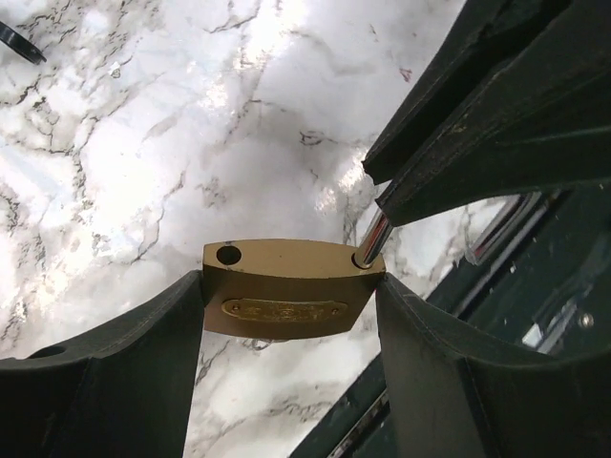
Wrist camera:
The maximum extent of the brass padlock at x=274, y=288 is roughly 62 mm.
